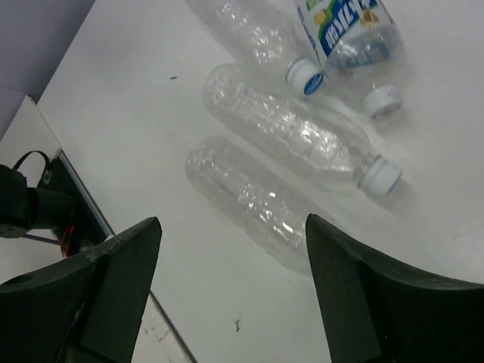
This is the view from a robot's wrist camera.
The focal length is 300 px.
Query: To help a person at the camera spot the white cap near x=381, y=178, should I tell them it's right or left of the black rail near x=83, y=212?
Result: Right.
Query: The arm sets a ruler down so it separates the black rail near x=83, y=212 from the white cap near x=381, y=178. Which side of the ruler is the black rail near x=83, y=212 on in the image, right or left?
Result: Left.
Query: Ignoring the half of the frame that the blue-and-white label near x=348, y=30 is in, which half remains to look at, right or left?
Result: Left.
